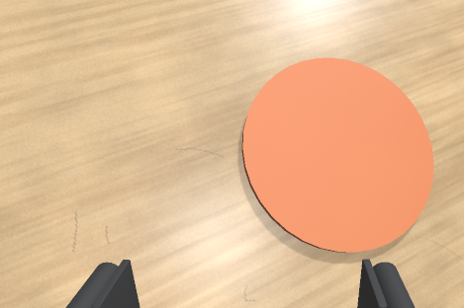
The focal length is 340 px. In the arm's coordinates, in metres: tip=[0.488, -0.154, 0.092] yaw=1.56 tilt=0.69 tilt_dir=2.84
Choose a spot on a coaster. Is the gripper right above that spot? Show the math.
Coaster: pixel (337, 155)
Where the gripper would land, going straight down: (231, 276)
Offset right in the picture ≈ 0.049 m
Offset up in the picture ≈ 0.057 m
Picture right, in the arm's axes = (cos(yaw), sin(yaw)) = (cos(1.56), sin(1.56)) = (0.011, 1.000)
Picture up, in the arm's axes = (-sin(yaw), cos(yaw)) = (-1.000, 0.011)
Move = offset right * picture right + offset up * picture up = 0.049 * (0.011, 1.000) + 0.057 * (-1.000, 0.011) = (-0.056, 0.050) m
Target = tip + move = (0.488, -0.154) + (-0.056, 0.050) = (0.432, -0.104) m
Length of the move = sqrt((-0.056)^2 + 0.050^2) = 0.075 m
Lined up (within 0.02 m)? 0.075 >= 0.02, so no
